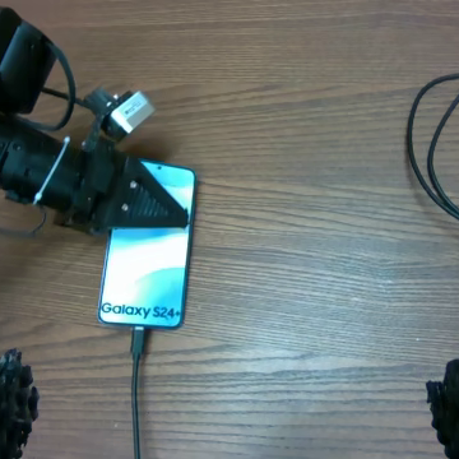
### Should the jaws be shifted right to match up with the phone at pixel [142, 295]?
No.

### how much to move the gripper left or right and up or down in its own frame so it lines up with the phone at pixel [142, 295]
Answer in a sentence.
The alignment correction needed for the phone at pixel [142, 295] in the gripper's frame is 94 millimeters to the left and 143 millimeters down.

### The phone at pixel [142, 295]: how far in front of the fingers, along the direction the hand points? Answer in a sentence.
The axial distance from the jaws to the phone at pixel [142, 295] is 248 millimeters.

